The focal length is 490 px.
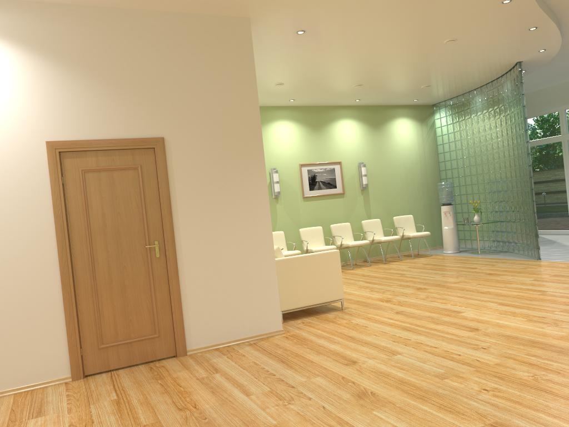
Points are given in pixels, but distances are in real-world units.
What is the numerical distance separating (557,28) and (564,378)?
17.3 feet

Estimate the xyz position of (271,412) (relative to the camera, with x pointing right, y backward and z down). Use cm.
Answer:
(-9, -322, 130)

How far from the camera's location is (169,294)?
474cm

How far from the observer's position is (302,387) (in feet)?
11.8

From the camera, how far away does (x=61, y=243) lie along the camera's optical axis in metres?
4.33

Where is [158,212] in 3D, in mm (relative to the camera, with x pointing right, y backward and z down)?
(-1210, -4718, -8)

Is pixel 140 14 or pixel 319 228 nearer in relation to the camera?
pixel 140 14

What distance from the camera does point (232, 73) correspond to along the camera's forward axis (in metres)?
5.08

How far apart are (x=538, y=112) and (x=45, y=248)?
11612 millimetres

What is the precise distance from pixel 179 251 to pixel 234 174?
0.96 meters

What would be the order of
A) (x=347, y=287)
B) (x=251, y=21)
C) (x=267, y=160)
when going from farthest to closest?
(x=267, y=160), (x=347, y=287), (x=251, y=21)

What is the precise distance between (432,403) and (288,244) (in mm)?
6784

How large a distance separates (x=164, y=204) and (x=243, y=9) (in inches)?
83.3

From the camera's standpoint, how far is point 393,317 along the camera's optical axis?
17.8ft

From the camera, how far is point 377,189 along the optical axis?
35.3 feet

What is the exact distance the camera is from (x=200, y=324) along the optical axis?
15.9 ft

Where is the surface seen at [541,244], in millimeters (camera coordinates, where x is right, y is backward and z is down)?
(5356, -10271, 654)

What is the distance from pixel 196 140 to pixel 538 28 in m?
4.91

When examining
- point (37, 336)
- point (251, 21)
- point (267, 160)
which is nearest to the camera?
point (37, 336)

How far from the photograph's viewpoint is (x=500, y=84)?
929cm

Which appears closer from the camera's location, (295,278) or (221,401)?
(221,401)

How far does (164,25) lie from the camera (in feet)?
15.7

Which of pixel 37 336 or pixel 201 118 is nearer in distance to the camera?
pixel 37 336
